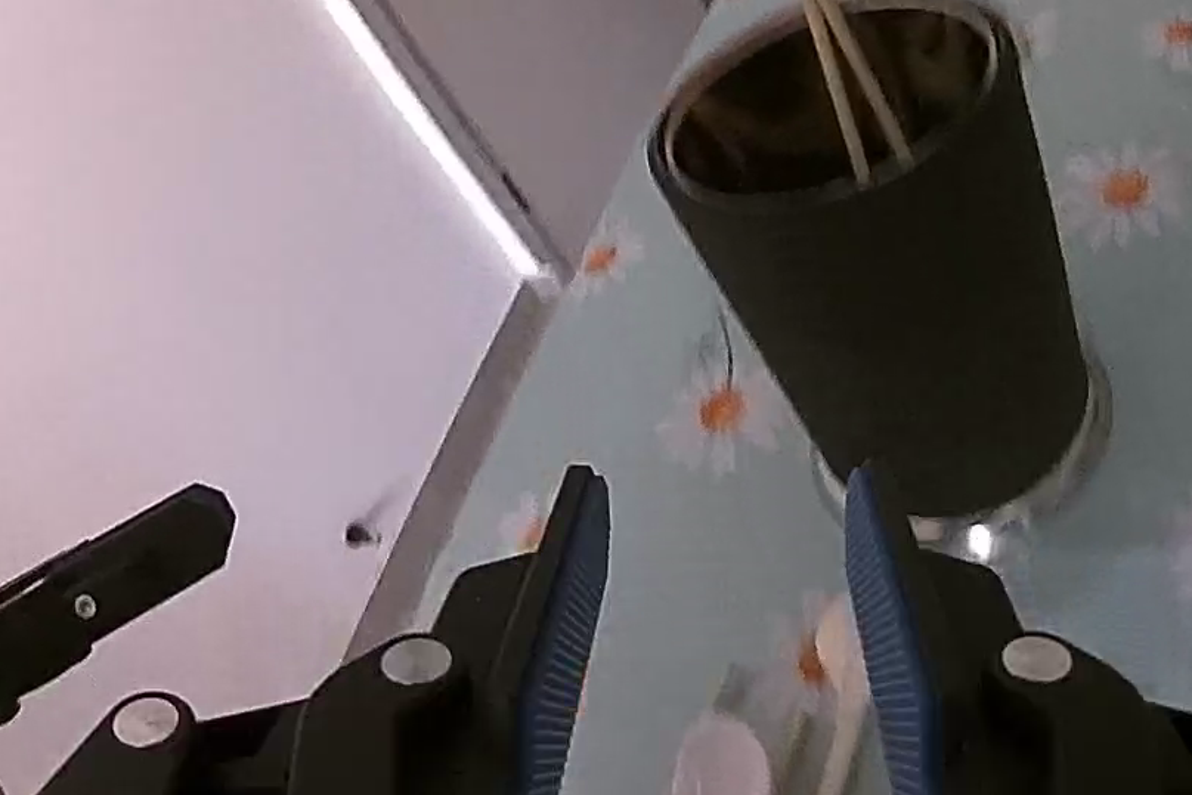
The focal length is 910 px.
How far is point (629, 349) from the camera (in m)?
0.459
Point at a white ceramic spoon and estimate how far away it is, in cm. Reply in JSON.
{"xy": [725, 772], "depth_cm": 26.1}
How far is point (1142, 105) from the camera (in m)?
0.425
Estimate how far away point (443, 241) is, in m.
1.875
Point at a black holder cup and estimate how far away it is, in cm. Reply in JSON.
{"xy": [906, 311], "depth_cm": 23.6}
